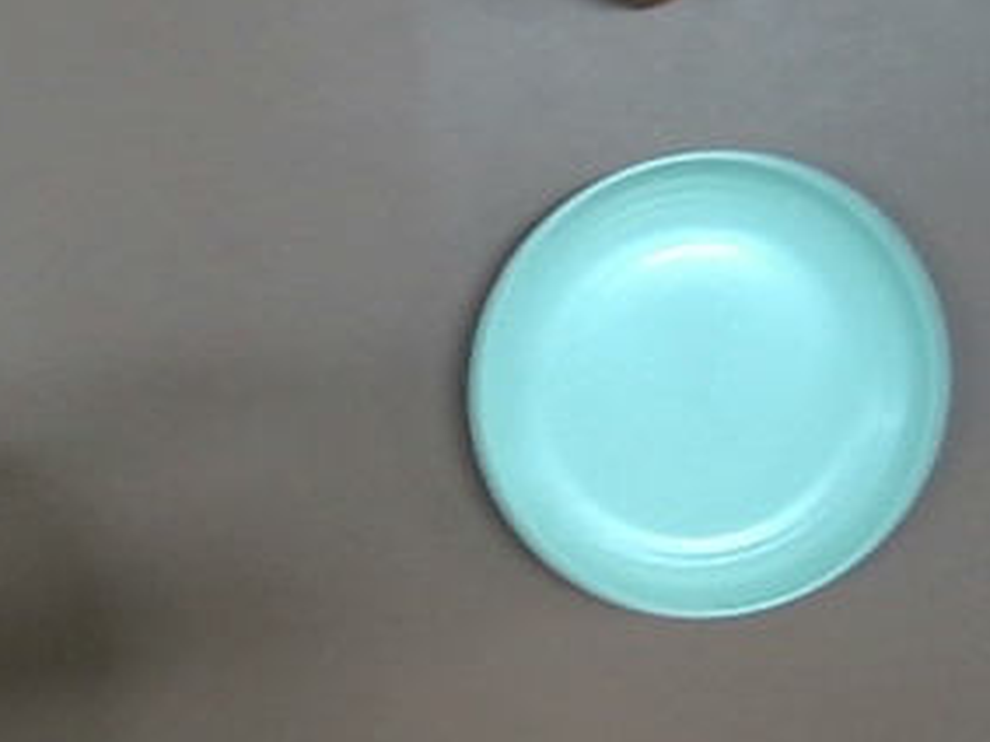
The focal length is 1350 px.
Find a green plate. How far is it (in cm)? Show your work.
Position in the image: (708, 351)
Edge pixels: (472, 432), (945, 337)
Size in pixels = sqrt((945 - 472)^2 + (432 - 337)^2) = 482 px
Physical size ≈ 20.5 cm
Distance from the camera = focal length * physical size / size in pixels = 1350 * 20.5 / 482 = 57.4 cm
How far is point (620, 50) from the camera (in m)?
0.57
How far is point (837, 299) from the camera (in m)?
0.58
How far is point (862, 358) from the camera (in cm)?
58.1
